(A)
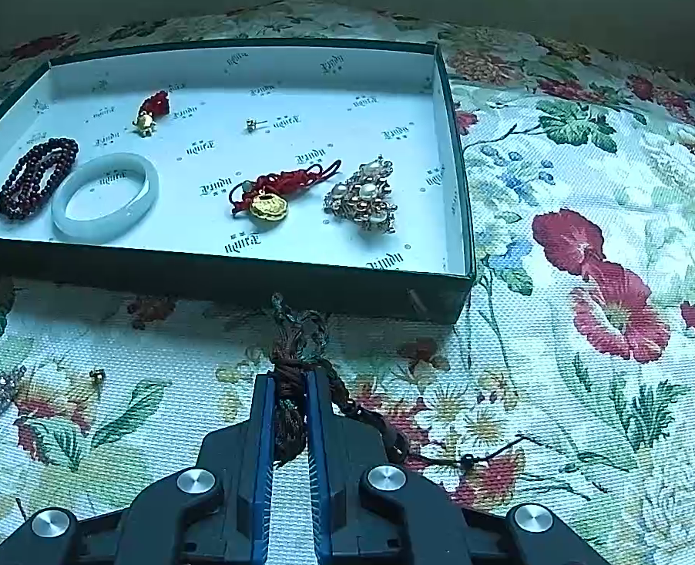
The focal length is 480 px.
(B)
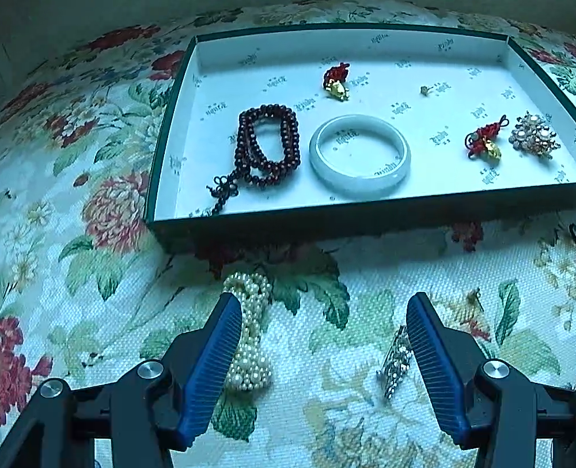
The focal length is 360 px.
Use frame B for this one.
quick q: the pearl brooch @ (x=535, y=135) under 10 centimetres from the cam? No.
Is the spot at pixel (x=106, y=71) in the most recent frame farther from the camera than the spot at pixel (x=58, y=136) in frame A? Yes.
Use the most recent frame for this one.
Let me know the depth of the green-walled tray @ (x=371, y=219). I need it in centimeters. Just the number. 18.9
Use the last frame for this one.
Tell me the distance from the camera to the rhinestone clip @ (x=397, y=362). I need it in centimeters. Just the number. 15.8
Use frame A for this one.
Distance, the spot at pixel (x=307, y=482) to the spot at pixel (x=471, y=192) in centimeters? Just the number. 18.3
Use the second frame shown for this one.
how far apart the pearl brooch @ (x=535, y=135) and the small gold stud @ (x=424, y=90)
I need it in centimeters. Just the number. 10.4
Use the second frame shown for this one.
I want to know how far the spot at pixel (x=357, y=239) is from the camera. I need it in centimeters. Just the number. 20.5
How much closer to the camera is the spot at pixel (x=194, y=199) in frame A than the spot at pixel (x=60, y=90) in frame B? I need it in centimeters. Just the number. 8.9
